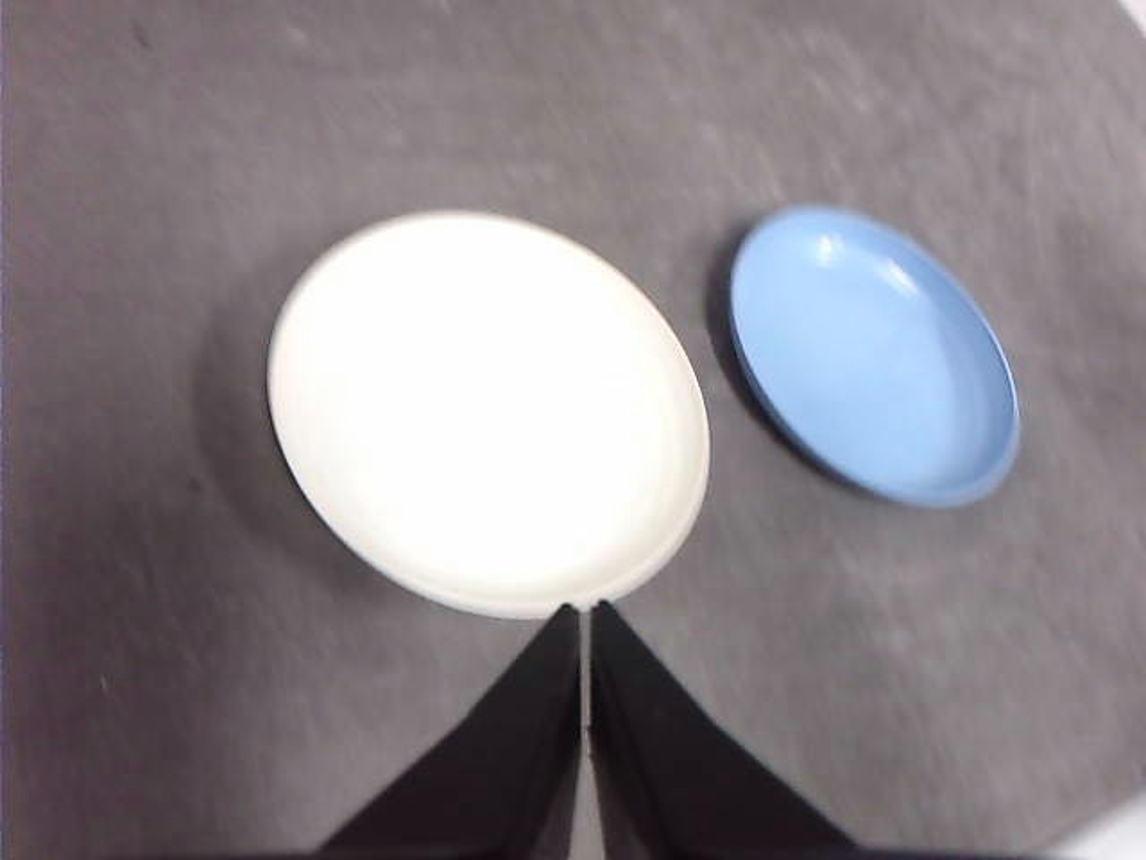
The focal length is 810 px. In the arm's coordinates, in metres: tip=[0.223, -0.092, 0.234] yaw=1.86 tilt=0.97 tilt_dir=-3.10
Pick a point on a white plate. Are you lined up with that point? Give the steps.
White plate: pixel (486, 409)
Spot straight below the gripper: (386, 821)
Offset right in the image ≈ 0.022 m
Offset up in the image ≈ 0.178 m
Image right, in the arm's axes = (cos(yaw), sin(yaw)) = (cos(1.86), sin(1.86)) = (-0.285, 0.958)
Image up, in the arm's axes = (-sin(yaw), cos(yaw)) = (-0.958, -0.285)
Move = offset right * image right + offset up * image up = 0.022 * (-0.285, 0.958) + 0.178 * (-0.958, -0.285) = (-0.177, -0.030) m
New position = tip + move = (0.223, -0.092) + (-0.177, -0.030) = (0.046, -0.122) m
Length of the move = sqrt((-0.177)^2 + (-0.030)^2) = 0.180 m
Lined up (within 0.02 m)? 0.180 >= 0.02, so no
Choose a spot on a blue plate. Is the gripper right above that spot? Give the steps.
Blue plate: pixel (874, 352)
Spot straight below the gripper: (386, 821)
Offset right in the image ≈ 0.263 m
Offset up in the image ≈ 0.273 m
Image right, in the arm's axes = (cos(yaw), sin(yaw)) = (cos(1.86), sin(1.86)) = (-0.285, 0.958)
Image up, in the arm's axes = (-sin(yaw), cos(yaw)) = (-0.958, -0.285)
Move = offset right * image right + offset up * image up = 0.263 * (-0.285, 0.958) + 0.273 * (-0.958, -0.285) = (-0.336, 0.174) m
New position = tip + move = (0.223, -0.092) + (-0.336, 0.174) = (-0.113, 0.082) m
Length of the move = sqrt((-0.336)^2 + 0.174^2) = 0.378 m
Lined up (within 0.02 m)? 0.378 >= 0.02, so no
